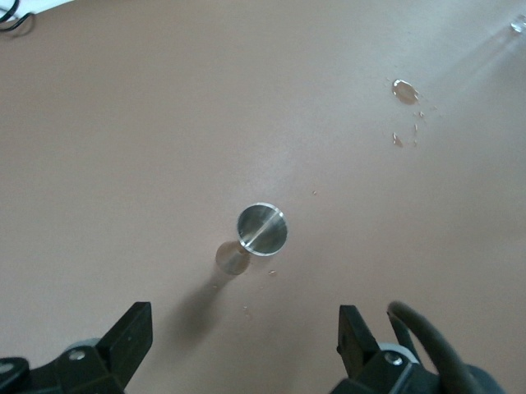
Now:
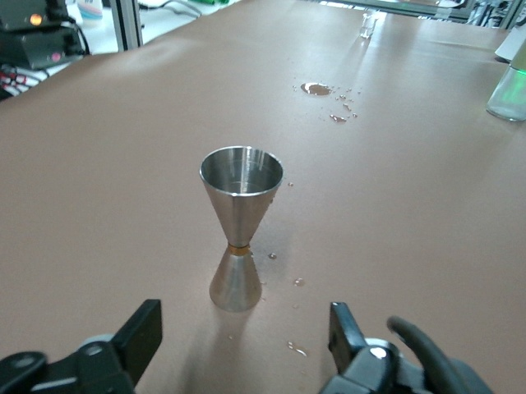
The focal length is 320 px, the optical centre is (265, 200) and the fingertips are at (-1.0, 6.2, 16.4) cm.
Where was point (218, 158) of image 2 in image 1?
[251, 214]
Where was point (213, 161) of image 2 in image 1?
[247, 214]
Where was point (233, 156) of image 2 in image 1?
[262, 215]
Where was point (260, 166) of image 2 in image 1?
[278, 228]
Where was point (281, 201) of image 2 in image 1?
[301, 205]
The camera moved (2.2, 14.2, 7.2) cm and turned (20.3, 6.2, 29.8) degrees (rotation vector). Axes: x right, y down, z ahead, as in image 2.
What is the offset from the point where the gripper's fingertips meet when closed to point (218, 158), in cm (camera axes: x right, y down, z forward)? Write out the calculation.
Same point in image 1: (251, 214)
Lens distortion: small
With the camera's turn undone = (251, 214) rotated by (-20.3, -6.2, -29.8) degrees = (255, 345)
Parallax in y = 345 - 158 = 187 px
Pixels from centre = 345 - 200 = 145 px
Depth = (focal length * move down - pixels from centre * move ahead) / parallax = (320 * 14.2 - 145 * 7.2) / 187 = (4544 - 1044) / 187 = 3500 / 187 = 18.7 cm
Right of the camera = (x - centre x) * depth / focal length = (218 - 265) * 18.7 / 320 = -2.7 cm
Down from the camera = (y - centre y) * depth / focal length = (158 - 200) * 18.7 / 320 = -2.5 cm
Offset = (right, down, depth) - fingertips = (-2.7, -2.5, 18.7) - (-1.0, 6.2, 16.4) = (-1.7, -8.7, 2.3) cm
Between the fingers? no
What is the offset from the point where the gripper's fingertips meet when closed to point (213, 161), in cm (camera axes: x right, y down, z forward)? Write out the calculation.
Same point in image 1: (247, 214)
Lens distortion: small
With the camera's turn undone = (247, 214) rotated by (-20.3, -6.2, -29.8) degrees = (251, 348)
Parallax in y = 348 - 161 = 187 px
Pixels from centre = 348 - 200 = 148 px
Depth = (focal length * move down - pixels from centre * move ahead) / parallax = (320 * 14.2 - 148 * 7.2) / 187 = (4544 - 1065.6) / 187 = 3478.4 / 187 = 18.6 cm
Right of the camera = (x - centre x) * depth / focal length = (213 - 265) * 18.6 / 320 = -3.0 cm
Down from the camera = (y - centre y) * depth / focal length = (161 - 200) * 18.6 / 320 = -2.3 cm
Offset = (right, down, depth) - fingertips = (-3.0, -2.3, 18.6) - (-1.0, 6.2, 16.4) = (-2.0, -8.5, 2.2) cm
Between the fingers? no
